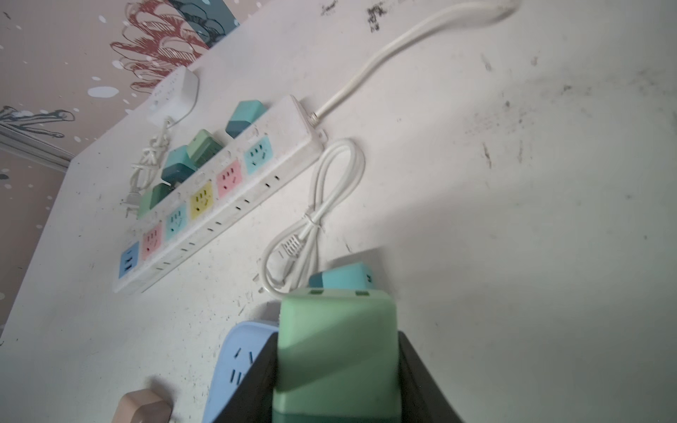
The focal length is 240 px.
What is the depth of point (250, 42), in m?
0.416
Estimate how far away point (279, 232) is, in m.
0.243
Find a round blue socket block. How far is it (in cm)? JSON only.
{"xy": [248, 337], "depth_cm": 18.2}
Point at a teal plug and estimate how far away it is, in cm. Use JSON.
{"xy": [250, 109], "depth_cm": 29.7}
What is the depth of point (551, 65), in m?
0.183
